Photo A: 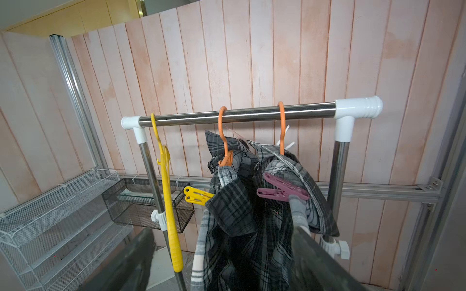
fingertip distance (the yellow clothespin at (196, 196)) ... 16.0 cm
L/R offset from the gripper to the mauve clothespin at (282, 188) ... right: 7.0 cm
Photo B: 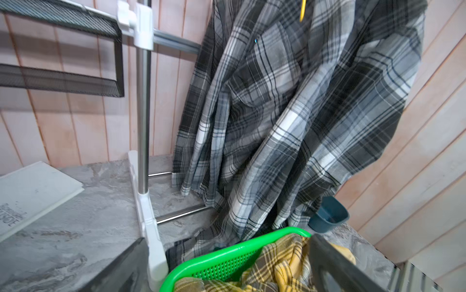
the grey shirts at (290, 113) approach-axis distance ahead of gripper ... 19.0 cm
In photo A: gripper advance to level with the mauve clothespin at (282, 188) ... 9.1 cm
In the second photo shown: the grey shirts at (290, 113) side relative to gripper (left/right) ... right
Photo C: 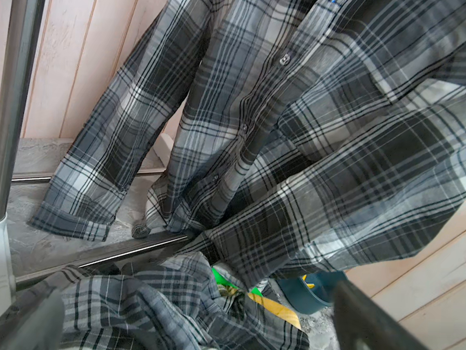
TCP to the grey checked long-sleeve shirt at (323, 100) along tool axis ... 25.3 cm
